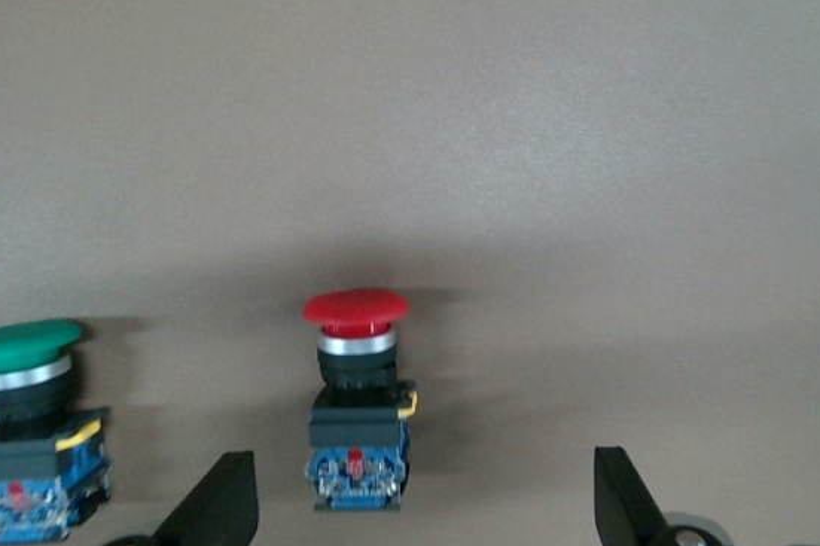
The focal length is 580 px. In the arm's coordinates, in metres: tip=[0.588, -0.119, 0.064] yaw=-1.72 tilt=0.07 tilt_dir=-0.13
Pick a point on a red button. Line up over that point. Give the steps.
Red button: at (362, 311)
Spot straight below the gripper: (435, 386)
Error right in the picture ≈ -0.025 m
Error up in the picture ≈ 0.036 m
Picture right, in the arm's axes = (cos(yaw), sin(yaw)) = (cos(-1.72), sin(-1.72)) = (-0.149, -0.989)
Picture up, in the arm's axes = (-sin(yaw), cos(yaw)) = (0.989, -0.149)
Move = error right × picture right + error up × picture up = -0.025 × (-0.149, -0.989) + 0.036 × (0.989, -0.149) = (0.039, 0.019) m
Target = tip + move = (0.588, -0.119) + (0.039, 0.019) = (0.627, -0.100) m
Distance to move = √(0.039² + 0.019²) = 0.043 m
Lined up before moving (within 0.02 m)? 0.043 ≥ 0.02, so no
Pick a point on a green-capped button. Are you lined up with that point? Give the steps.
Green-capped button: at (21, 345)
Spot straight below the gripper: (435, 386)
Error right in the picture ≈ -0.151 m
Error up in the picture ≈ 0.025 m
Picture right, in the arm's axes = (cos(yaw), sin(yaw)) = (cos(-1.72), sin(-1.72)) = (-0.149, -0.989)
Picture up, in the arm's axes = (-sin(yaw), cos(yaw)) = (0.989, -0.149)
Move = error right × picture right + error up × picture up = -0.151 × (-0.149, -0.989) + 0.025 × (0.989, -0.149) = (0.047, 0.146) m
Target = tip + move = (0.588, -0.119) + (0.047, 0.146) = (0.635, 0.027) m
Distance to move = √(0.047² + 0.146²) = 0.153 m
Lined up (within 0.02 m)? 0.153 ≥ 0.02, so no
